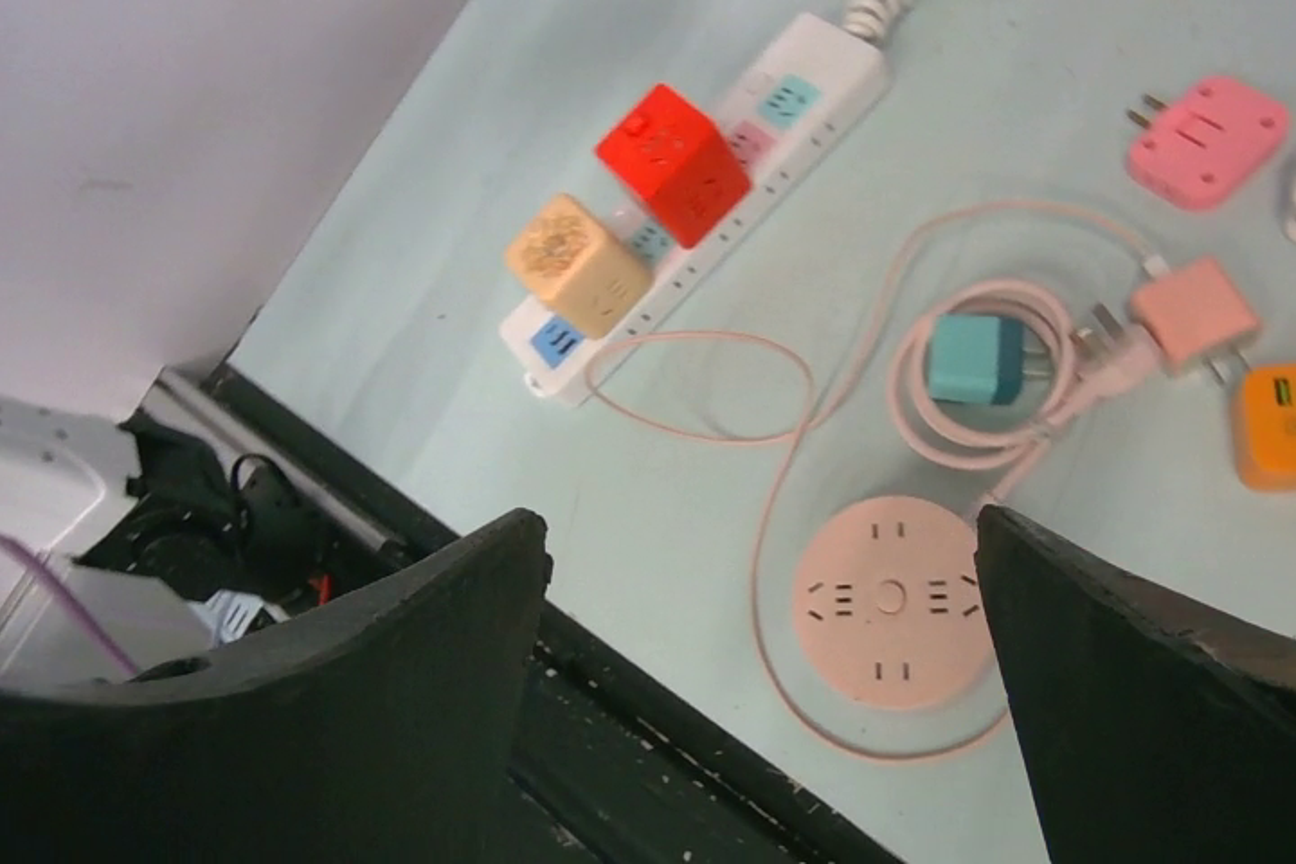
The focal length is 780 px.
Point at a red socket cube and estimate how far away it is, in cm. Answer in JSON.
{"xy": [668, 153], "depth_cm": 43.1}
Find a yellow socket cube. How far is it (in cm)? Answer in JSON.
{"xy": [573, 261], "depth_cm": 43.1}
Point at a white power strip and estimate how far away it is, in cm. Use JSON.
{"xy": [810, 85], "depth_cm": 48.3}
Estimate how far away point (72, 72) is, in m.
0.591
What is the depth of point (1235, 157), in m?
0.384
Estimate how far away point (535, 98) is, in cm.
63.4
